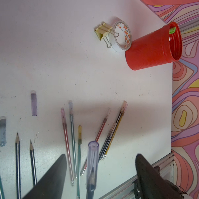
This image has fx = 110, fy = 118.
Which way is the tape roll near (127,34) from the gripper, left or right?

Right

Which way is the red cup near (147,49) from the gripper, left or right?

Right

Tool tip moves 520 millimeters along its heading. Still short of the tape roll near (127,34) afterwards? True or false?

False

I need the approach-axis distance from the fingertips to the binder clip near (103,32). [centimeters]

31.8 centimeters

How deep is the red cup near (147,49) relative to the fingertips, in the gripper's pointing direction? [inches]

12.6 inches

